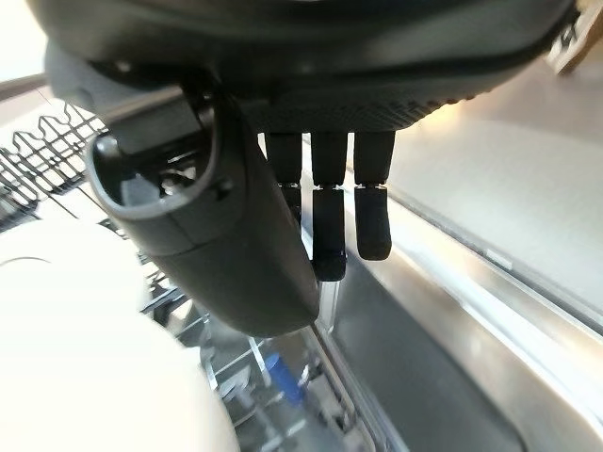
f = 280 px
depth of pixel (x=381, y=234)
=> 0.130 m.
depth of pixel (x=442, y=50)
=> 0.048 m.
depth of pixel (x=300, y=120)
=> 0.081 m.
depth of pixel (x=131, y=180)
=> 0.053 m.
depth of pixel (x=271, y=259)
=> 0.069 m.
